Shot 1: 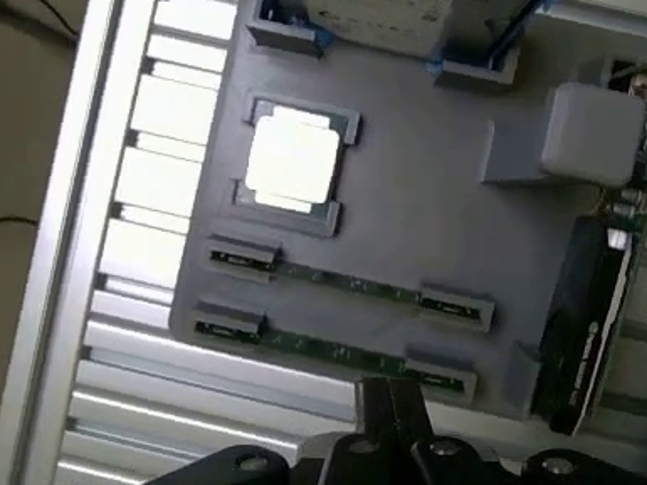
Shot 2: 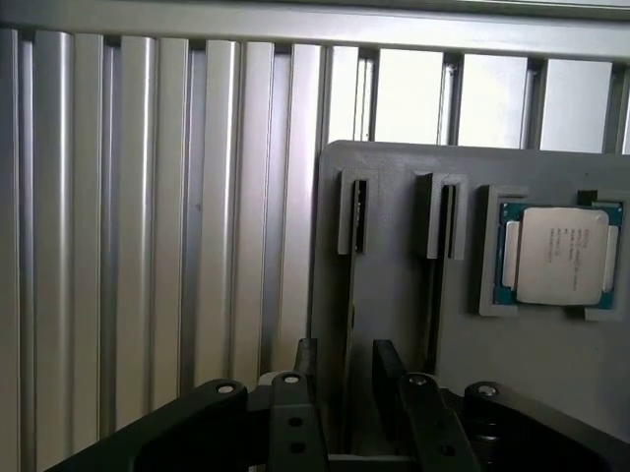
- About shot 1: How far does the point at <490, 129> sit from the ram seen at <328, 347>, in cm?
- About 14.1 cm.
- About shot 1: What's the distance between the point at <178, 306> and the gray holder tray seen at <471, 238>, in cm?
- About 15.8 cm.
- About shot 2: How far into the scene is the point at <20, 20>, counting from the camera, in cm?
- About 17.7 cm.
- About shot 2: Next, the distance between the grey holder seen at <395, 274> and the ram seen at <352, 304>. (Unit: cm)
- About 2.8 cm.
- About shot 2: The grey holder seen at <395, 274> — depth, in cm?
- About 18.1 cm.
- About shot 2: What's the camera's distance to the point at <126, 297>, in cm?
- About 18.8 cm.
